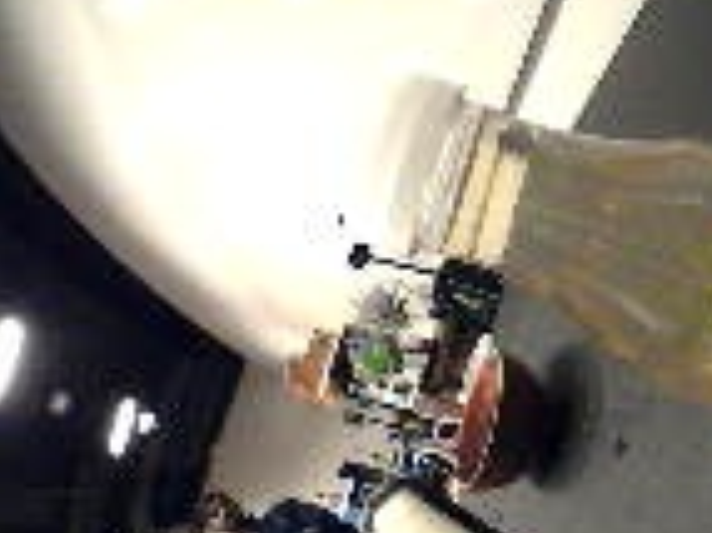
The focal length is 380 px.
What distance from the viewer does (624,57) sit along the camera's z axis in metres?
0.525

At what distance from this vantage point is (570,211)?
6.5 cm

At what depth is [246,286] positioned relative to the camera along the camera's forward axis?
2682 millimetres

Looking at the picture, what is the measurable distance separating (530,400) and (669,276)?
39.1 centimetres

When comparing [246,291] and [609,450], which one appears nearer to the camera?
[609,450]

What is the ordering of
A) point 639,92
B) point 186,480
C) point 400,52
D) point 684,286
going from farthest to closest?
point 186,480, point 400,52, point 639,92, point 684,286

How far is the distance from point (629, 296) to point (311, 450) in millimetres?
6074

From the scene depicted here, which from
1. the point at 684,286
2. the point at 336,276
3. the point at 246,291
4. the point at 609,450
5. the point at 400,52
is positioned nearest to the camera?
the point at 684,286

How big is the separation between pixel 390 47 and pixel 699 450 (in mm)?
864

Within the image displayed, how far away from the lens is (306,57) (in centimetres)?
88.8

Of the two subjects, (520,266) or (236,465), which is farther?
(236,465)

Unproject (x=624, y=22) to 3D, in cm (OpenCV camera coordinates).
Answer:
(43.7, -44.1, 49.0)

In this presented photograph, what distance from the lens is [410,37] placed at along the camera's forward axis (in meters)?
0.728

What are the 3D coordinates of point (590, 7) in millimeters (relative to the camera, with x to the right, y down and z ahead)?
(371, -460, 501)

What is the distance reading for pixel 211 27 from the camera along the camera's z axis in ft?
2.977

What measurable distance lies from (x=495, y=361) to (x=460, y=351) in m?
1.155

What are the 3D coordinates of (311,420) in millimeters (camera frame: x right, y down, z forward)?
(-743, 2283, 5645)

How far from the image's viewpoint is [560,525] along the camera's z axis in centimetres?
31.2

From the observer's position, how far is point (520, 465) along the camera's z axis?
1.252 feet

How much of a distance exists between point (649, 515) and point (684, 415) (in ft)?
0.266

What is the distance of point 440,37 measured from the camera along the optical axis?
698 millimetres

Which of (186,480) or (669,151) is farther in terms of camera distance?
(186,480)

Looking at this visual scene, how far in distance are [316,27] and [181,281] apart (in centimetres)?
287.8
